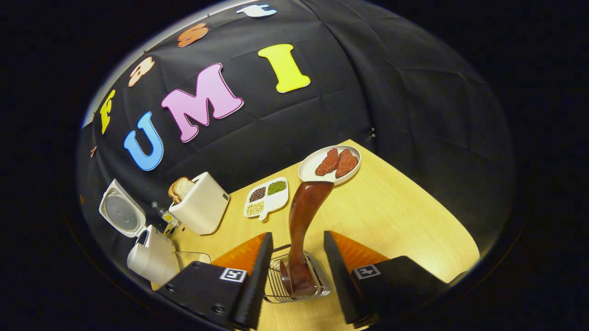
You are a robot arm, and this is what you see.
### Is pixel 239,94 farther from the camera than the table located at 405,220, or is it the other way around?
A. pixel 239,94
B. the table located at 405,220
A.

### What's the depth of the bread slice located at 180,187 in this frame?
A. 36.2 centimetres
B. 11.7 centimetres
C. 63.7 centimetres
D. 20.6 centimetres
A.

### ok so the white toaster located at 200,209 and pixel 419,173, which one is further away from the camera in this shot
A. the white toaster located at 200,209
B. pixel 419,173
B.

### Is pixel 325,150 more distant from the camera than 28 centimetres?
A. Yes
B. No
A.

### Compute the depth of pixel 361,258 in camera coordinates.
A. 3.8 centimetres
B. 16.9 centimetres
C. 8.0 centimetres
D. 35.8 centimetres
C.

